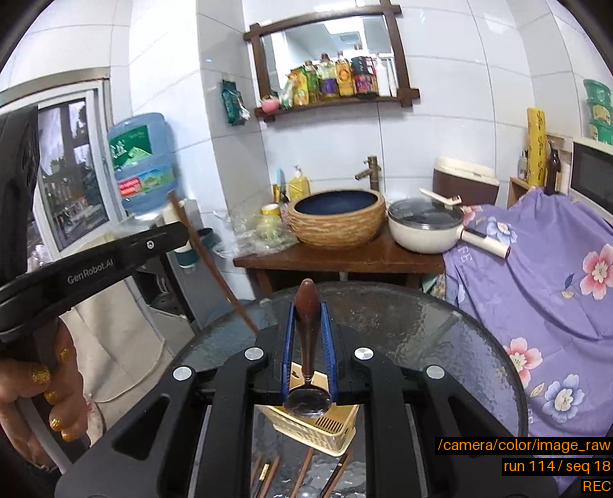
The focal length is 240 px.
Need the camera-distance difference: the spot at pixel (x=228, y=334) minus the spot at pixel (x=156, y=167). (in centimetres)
Roughly -16.7 cm.
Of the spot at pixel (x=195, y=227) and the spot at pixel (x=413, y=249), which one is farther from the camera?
The spot at pixel (x=195, y=227).
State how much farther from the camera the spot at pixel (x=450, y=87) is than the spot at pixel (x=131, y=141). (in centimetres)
Roughly 12.1 cm.
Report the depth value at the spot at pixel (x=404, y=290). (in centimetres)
Roughly 60.0 cm.
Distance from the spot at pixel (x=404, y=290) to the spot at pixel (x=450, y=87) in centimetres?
Roughly 93.5 cm.
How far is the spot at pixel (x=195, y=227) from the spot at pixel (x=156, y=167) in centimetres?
Roughly 31.2 cm.
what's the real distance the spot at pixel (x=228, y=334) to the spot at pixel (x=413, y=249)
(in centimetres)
Roughly 62.3 cm.
